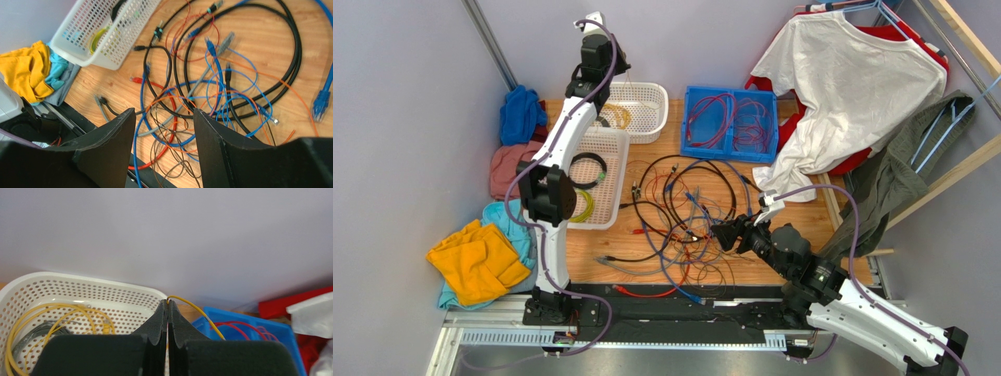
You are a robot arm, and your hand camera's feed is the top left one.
From the fingertips, the distance to the white basket near (113, 43) comes to 31.1 centimeters.
